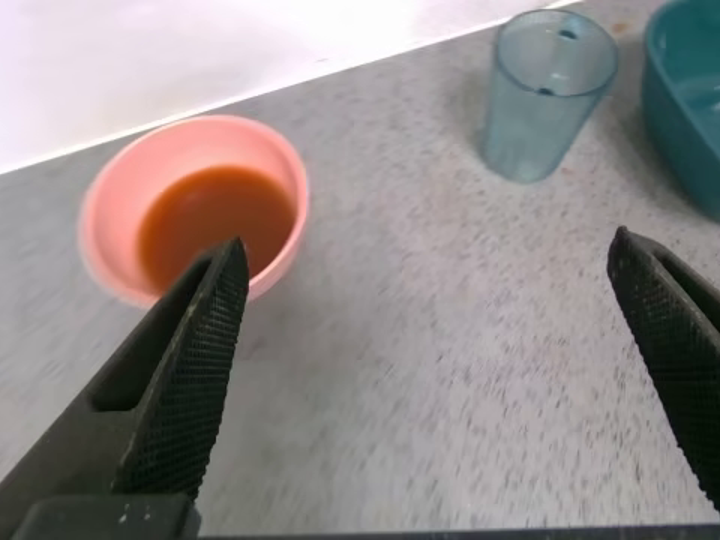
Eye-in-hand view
* **distant one of point (387,489), point (413,303):** point (413,303)
* **Euclidean the bowl at (110,203)–point (387,489) (centimeters):** 27.2
* **depth excess of the bowl at (110,203) over point (180,399) (centimeters):** 26.4
* **estimated depth of point (96,266) (centimeters):** 31.9
* **camera depth of point (477,288) (centimeters):** 36.5
* **depth reading for point (467,317) (centimeters):** 35.7
* **lens-to-point (699,443) distance (centimeters):** 8.3
